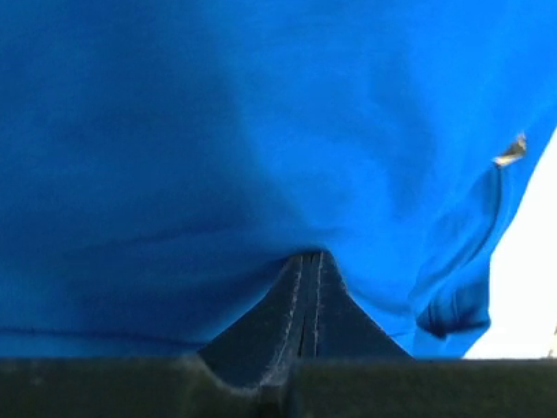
### Does the gap between the lens and the surface at (96, 195) exceed 0.3 m? (Y/N)
N.

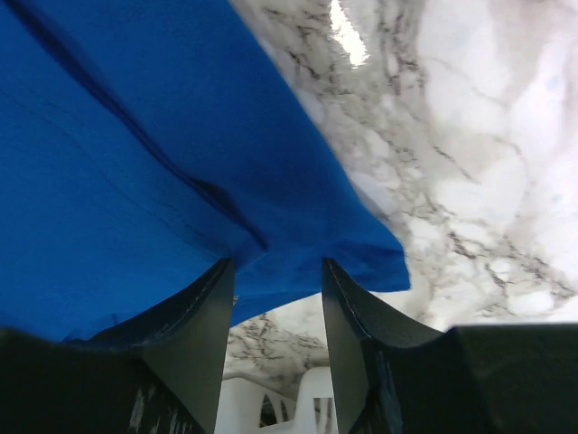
### Does the gap between the lens and the surface at (302, 127) exceed 0.05 m? (Y/N)
Y.

